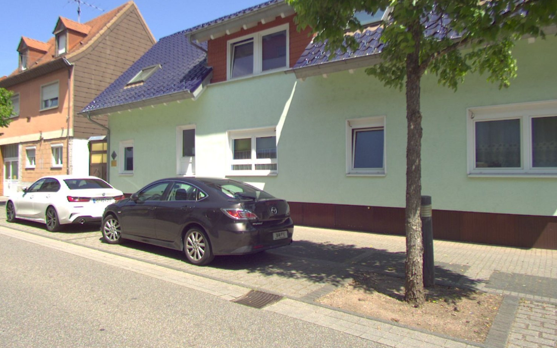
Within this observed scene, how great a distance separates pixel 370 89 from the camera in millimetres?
9634

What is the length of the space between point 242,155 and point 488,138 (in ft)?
22.5

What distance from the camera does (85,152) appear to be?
18.4m

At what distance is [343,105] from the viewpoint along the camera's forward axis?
32.8 ft

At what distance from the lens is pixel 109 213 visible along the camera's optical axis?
8.06 m

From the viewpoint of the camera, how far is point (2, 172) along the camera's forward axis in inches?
907

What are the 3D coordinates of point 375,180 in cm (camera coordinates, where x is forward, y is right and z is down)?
(957, 235, 15)

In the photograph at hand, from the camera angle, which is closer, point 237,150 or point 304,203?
point 304,203

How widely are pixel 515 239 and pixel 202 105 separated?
9402mm

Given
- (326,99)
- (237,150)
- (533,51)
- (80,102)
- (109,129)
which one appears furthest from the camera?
(80,102)

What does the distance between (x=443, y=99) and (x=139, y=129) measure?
434 inches

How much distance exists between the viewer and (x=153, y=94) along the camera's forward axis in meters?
13.2

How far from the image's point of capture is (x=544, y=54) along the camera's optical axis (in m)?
7.78

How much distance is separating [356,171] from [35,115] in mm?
18841

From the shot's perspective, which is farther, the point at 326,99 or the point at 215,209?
the point at 326,99

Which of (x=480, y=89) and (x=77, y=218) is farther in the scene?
(x=77, y=218)

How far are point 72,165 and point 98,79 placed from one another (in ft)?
15.1

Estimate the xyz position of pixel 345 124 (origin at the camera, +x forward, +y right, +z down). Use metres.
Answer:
(9.96, 1.73, -1.24)

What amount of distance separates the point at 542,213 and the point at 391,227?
2876 mm

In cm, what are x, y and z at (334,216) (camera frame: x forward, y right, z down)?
(1017, 145, 107)

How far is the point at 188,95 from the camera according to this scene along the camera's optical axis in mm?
12131

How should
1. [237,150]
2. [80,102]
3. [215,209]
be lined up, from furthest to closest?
1. [80,102]
2. [237,150]
3. [215,209]

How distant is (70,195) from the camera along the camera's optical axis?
29.5 feet
